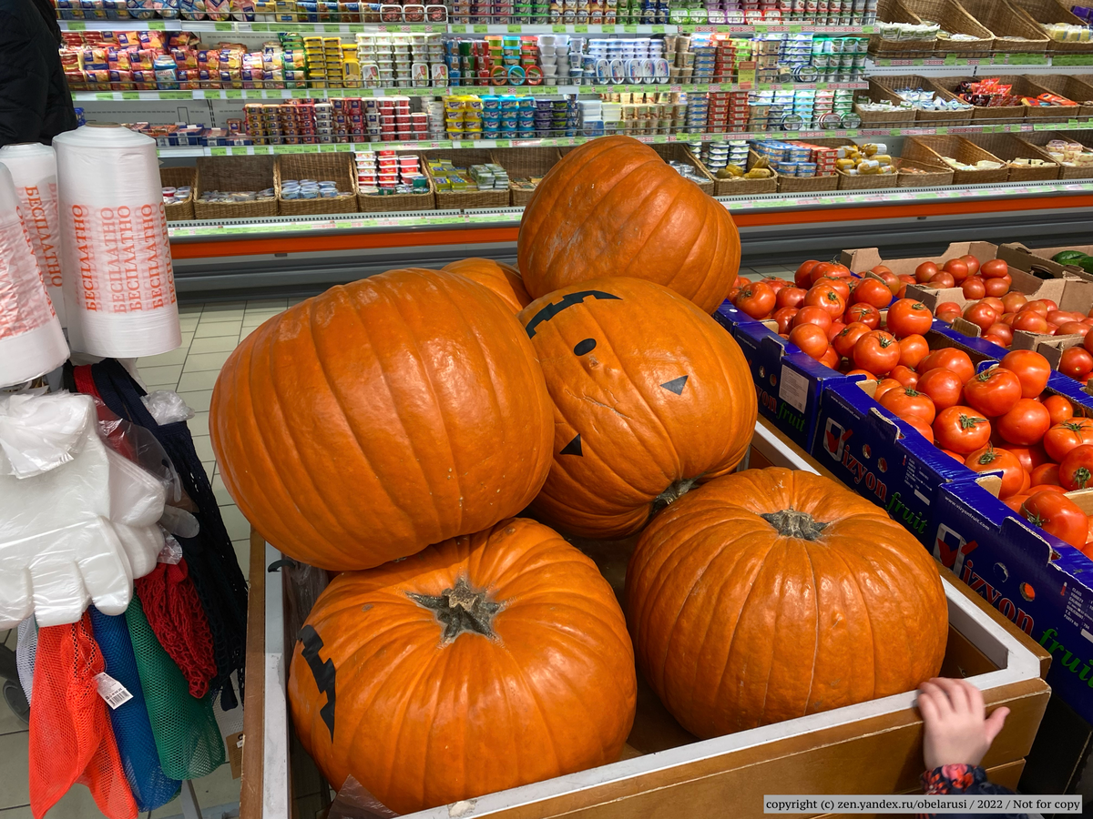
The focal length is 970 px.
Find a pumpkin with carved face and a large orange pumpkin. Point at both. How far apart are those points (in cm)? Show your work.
Pumpkin with carved face: at (635, 402), depth: about 112.2 cm
Large orange pumpkin: at (383, 420), depth: about 95.2 cm
Difference in the image plane: about 26.3 cm
Depth difference = 112.2 - 95.2 = 17.0 cm
Total distance = sqrt(difference in the image plane^2 + depth difference^2) = sqrt(26.3^2 + 17.0^2) = 31.3 cm
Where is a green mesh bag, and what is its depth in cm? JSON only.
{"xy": [174, 705], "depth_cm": 122.2}
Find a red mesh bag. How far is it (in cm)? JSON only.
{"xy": [179, 622], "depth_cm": 120.9}
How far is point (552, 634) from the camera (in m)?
0.967
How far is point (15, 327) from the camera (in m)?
1.011
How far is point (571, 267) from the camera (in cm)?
135.6
